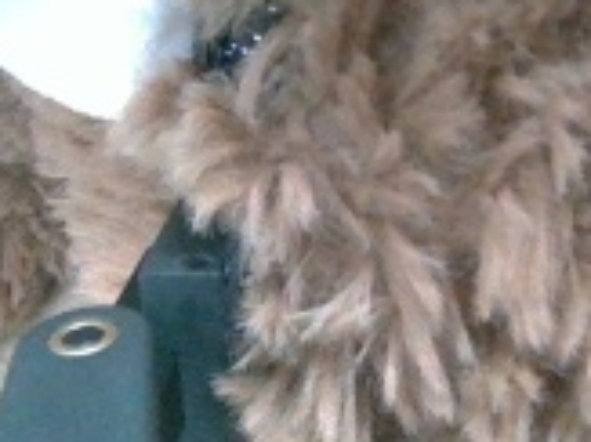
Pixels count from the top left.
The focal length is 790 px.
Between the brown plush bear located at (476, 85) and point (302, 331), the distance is 1.1 inches.
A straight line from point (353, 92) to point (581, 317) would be 1.1 inches long.
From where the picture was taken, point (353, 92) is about 2.8 inches away.
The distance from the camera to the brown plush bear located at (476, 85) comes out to 2.7 inches.
